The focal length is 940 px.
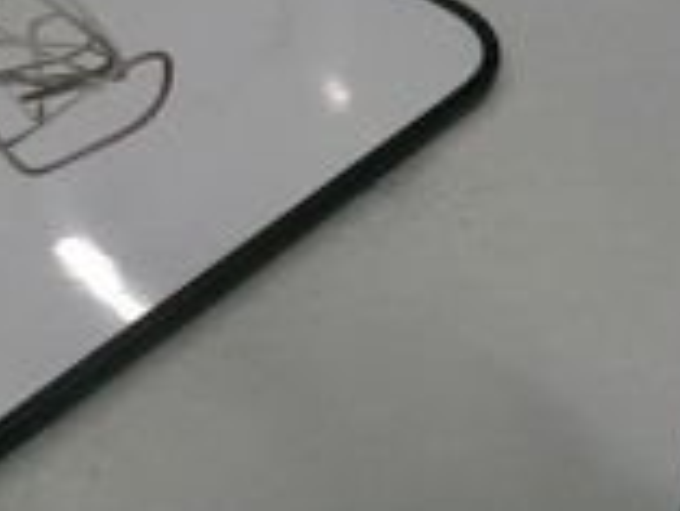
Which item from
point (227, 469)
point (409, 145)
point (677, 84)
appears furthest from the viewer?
point (677, 84)

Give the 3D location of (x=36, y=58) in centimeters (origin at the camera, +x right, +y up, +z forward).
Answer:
(-6.4, 4.2, 19.5)

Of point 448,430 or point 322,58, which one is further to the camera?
point 322,58

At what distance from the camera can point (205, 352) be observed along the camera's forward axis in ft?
0.519

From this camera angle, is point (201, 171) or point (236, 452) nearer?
point (236, 452)

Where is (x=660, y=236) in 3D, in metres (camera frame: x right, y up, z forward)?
(0.055, 0.003, 0.185)

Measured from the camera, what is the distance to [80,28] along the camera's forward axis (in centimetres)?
20.2

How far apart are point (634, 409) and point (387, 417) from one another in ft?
0.127

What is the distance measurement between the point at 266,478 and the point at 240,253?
0.042m

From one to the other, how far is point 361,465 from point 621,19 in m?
0.125

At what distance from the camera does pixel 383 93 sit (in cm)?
19.7

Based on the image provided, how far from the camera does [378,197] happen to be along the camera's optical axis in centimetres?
18.5

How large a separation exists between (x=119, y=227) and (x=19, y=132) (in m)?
0.033

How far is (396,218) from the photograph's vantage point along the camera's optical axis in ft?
0.595

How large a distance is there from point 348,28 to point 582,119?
50 millimetres

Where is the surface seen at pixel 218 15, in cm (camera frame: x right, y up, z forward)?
(-2.7, 5.2, 20.8)

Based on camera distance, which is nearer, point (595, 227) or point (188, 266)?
point (188, 266)

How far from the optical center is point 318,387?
0.513 feet

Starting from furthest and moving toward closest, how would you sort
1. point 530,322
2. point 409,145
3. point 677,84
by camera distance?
point 677,84 → point 409,145 → point 530,322

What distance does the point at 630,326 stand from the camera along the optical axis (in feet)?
0.563

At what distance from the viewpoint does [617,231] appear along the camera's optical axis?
0.608ft

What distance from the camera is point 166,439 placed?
0.147 meters
